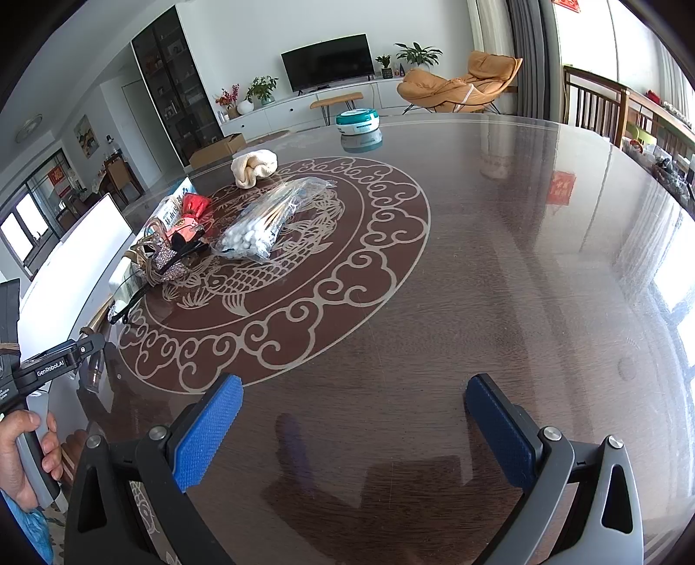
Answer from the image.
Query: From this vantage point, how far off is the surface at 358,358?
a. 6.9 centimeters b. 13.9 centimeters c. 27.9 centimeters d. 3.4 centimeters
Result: b.
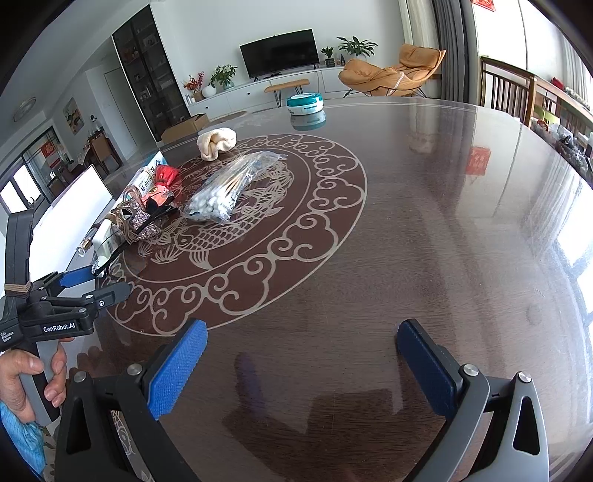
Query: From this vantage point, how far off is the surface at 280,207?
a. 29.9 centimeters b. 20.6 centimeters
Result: b.
